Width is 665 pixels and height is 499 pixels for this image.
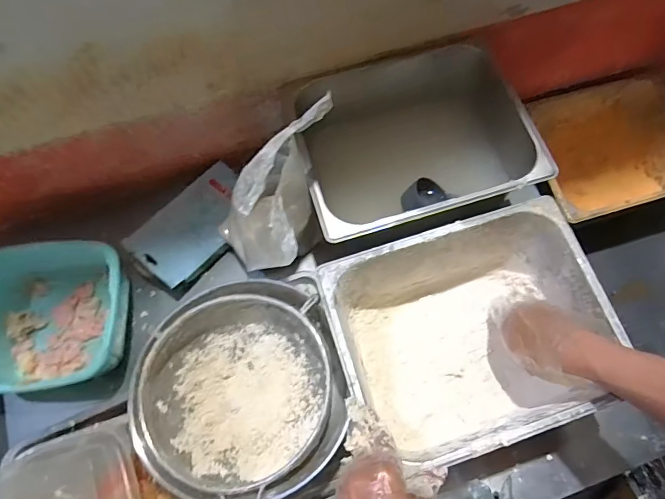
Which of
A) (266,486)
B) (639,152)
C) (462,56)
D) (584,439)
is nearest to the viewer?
(266,486)

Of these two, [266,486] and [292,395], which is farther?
[292,395]

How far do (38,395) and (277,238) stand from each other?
16.54 inches

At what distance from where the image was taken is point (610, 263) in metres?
0.83

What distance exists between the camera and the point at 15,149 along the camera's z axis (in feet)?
2.15

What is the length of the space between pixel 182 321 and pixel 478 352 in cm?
40.6

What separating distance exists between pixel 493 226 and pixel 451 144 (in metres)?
0.23

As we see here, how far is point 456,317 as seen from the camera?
2.029ft

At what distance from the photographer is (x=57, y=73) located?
564mm

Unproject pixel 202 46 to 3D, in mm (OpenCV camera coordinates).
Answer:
(-155, -247, 574)

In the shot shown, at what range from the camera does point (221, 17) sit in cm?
54.7

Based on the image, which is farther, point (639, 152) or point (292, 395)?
point (639, 152)

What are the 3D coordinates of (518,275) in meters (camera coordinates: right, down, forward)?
(0.290, 0.042, 0.616)

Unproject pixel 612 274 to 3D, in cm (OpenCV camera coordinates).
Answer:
(59.8, 5.3, 82.2)

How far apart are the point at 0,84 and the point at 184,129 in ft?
0.67

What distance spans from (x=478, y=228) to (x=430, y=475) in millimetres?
305

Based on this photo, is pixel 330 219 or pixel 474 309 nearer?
pixel 330 219

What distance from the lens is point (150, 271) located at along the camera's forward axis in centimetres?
67.0

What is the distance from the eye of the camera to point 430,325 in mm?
614

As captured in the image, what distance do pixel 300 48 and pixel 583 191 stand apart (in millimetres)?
663

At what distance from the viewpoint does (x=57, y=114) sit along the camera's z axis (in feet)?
1.98

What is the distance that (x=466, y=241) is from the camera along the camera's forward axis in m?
0.55

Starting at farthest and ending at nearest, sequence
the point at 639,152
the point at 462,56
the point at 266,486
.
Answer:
the point at 639,152
the point at 462,56
the point at 266,486
